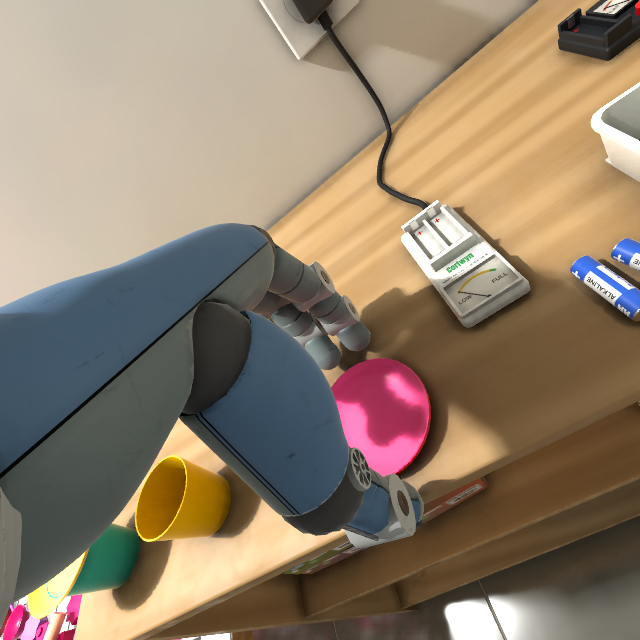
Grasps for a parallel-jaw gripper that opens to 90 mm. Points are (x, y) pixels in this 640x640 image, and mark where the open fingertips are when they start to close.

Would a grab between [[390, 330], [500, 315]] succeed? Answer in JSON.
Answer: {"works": false, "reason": "slips"}

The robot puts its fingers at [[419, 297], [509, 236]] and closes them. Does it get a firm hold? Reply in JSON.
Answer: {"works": true}

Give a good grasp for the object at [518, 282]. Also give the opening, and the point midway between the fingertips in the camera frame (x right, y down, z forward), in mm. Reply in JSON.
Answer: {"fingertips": [[418, 285], [500, 238]], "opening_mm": 71, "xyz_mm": [113, -47, 299]}

